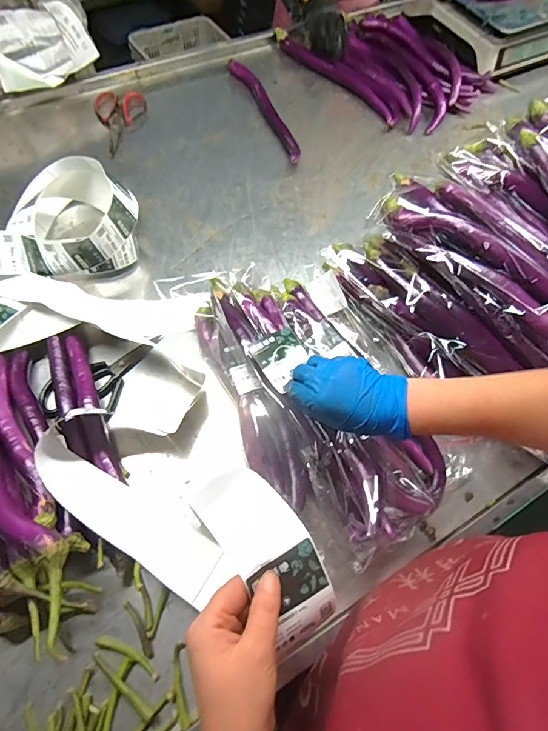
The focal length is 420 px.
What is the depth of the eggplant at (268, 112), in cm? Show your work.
Edges: (232, 59), (299, 159)
Real size ≈ 25.0 cm
Apparent size = √((299 − 232)² + (159 − 59)²) = 120 px
Depth = focal length × real size ÷ apparent size = 420 × 25.0 ÷ 120 = 87.5 cm
